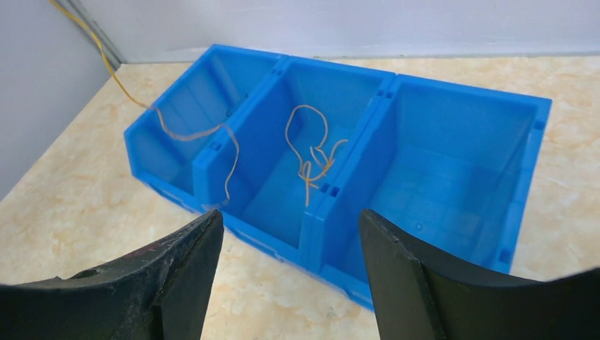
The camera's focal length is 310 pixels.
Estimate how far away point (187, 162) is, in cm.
50.5
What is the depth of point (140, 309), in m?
0.07
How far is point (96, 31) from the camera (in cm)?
73.3
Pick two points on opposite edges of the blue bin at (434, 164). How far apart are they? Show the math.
Actual size ≈ 25.1 cm
Opposite edges: (323, 280), (359, 67)
Apparent size = √((359 - 323)² + (280 - 67)²) = 216 px
